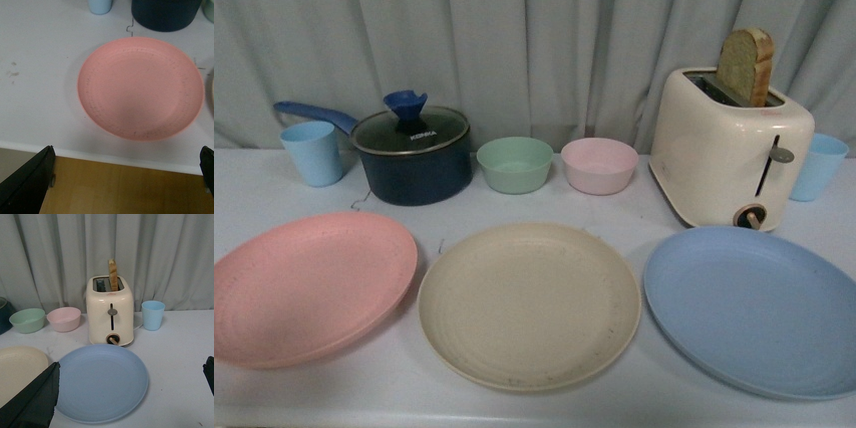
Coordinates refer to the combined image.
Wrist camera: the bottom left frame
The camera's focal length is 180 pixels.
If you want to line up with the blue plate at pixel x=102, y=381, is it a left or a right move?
Left

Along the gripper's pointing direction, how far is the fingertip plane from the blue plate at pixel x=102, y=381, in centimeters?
Approximately 21.9 cm

